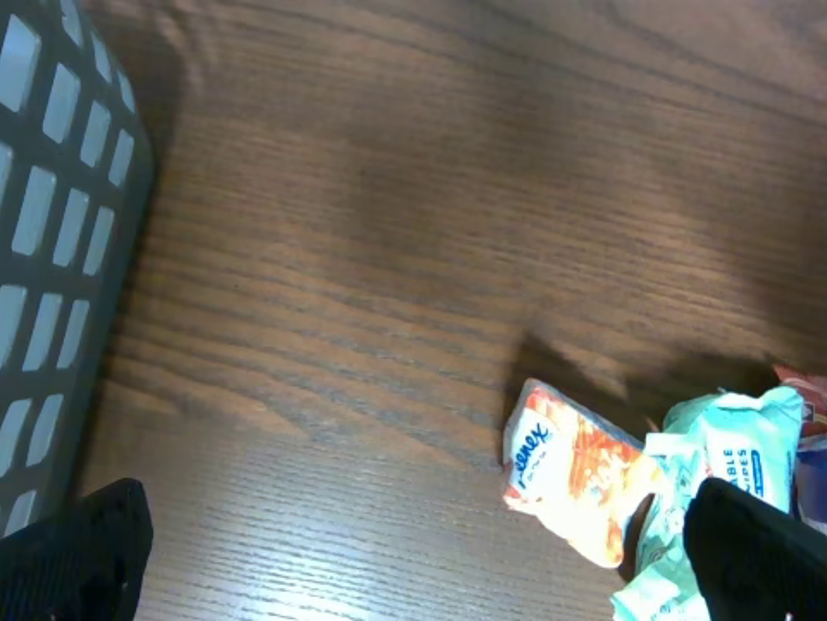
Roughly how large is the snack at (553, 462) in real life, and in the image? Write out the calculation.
Actual size ~ 5.7 cm
Edges: (505, 433), (633, 511)
Size in pixels = sqrt((633 - 505)**2 + (511 - 433)**2) = 150 px
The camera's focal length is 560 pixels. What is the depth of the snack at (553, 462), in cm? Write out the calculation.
Distance = focal length * actual size / size in pixels = 560 * 5.7 / 150 = 21.3 cm
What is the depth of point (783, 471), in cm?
21.9
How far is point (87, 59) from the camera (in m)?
0.180
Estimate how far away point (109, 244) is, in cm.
22.8
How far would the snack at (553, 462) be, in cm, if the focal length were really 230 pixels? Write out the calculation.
Distance = focal length * actual size / size in pixels = 230 * 5.7 / 150 = 8.7 cm
